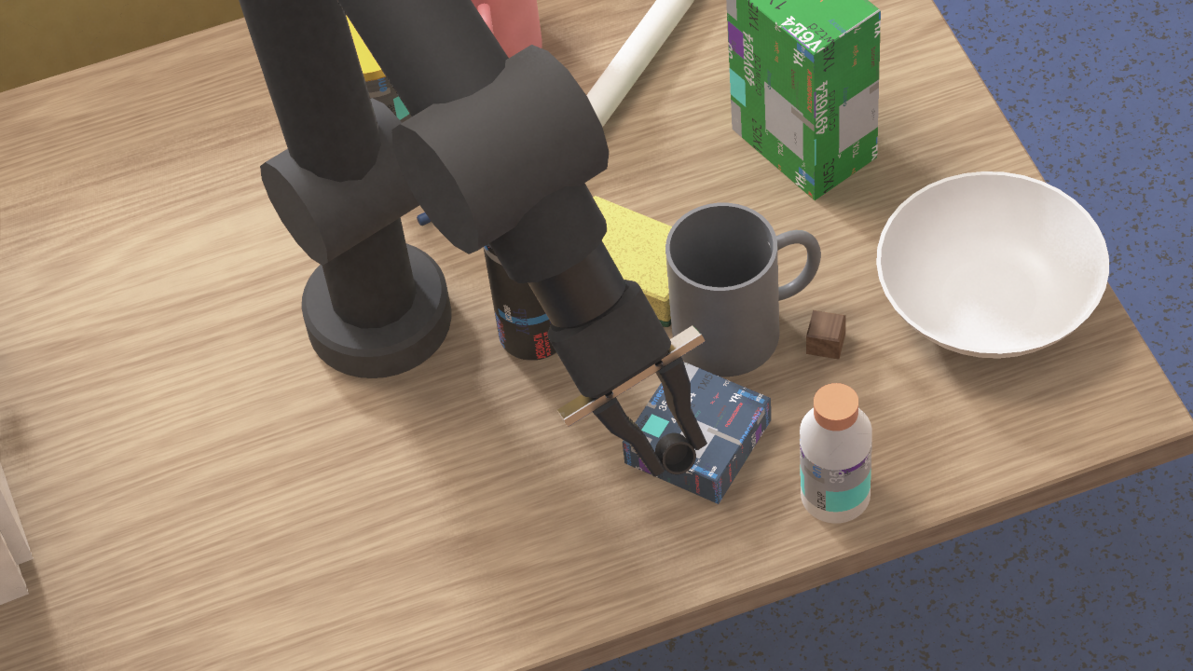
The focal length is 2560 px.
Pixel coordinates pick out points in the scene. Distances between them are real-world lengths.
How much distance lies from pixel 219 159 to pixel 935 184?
1.855 ft

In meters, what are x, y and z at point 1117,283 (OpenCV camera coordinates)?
(0.594, -0.059, 2.923)

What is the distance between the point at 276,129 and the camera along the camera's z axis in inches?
80.53

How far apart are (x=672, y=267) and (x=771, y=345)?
0.114 meters

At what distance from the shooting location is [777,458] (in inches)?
71.90

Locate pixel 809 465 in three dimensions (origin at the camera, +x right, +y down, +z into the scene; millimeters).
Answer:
(145, 89, 1747)

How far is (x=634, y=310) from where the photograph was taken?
147.0 centimetres

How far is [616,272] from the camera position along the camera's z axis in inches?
57.51

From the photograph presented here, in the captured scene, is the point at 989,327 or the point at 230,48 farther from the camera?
the point at 230,48

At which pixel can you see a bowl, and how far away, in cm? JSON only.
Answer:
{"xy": [993, 264], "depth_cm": 190.9}

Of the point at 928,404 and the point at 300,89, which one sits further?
the point at 928,404

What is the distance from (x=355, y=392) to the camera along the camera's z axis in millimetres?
1887

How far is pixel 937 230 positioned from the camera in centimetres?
191.3

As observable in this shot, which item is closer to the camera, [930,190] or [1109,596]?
[930,190]

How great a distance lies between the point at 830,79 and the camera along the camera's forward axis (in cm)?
186.5

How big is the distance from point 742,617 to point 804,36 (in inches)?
39.46

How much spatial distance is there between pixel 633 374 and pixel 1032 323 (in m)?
0.491

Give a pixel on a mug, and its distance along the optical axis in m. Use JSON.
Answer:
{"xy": [728, 261], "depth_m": 1.884}

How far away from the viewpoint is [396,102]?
1955 millimetres
